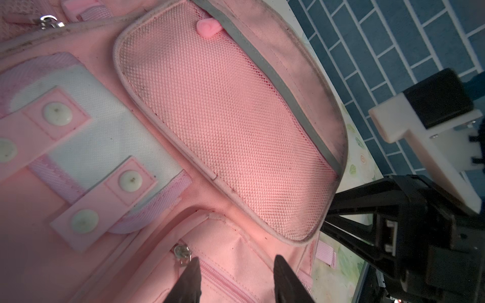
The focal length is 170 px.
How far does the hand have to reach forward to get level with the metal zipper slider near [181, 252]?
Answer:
~23 millimeters
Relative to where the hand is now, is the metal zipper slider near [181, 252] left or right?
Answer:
left
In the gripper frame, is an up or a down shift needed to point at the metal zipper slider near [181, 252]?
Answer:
down
